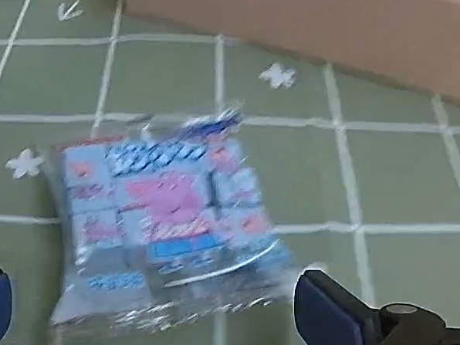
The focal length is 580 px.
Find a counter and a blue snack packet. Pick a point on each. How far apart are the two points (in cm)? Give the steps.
Counter: pixel (413, 278), depth ≈ 17.7 cm
Blue snack packet: pixel (165, 216), depth ≈ 18.8 cm
Difference in the image plane ≈ 8.7 cm
Depth difference = 18.8 − 17.7 = 1.1 cm
Distance = √(difference in the image plane² + depth difference²) = √(8.7² + 1.1²) = 8.8 cm
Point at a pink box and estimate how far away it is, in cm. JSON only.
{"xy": [343, 7], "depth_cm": 22.3}
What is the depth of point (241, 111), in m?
0.231
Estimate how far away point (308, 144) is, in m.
0.219
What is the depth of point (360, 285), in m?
0.177
